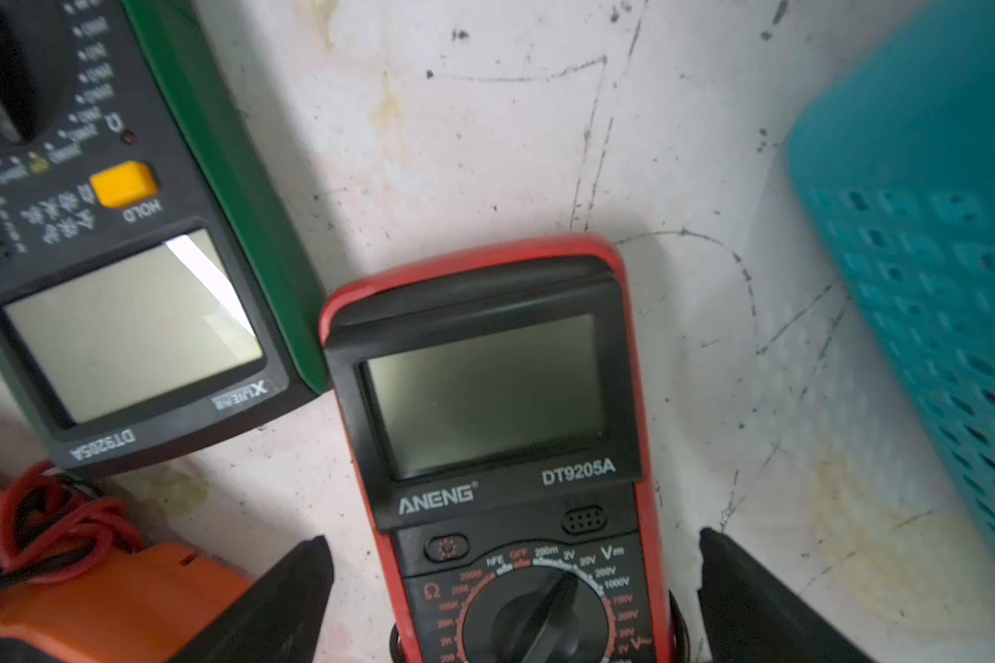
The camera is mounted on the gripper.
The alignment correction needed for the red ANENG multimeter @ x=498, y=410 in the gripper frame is 3mm left and 24mm up.
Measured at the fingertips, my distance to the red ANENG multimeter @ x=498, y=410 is 34mm.
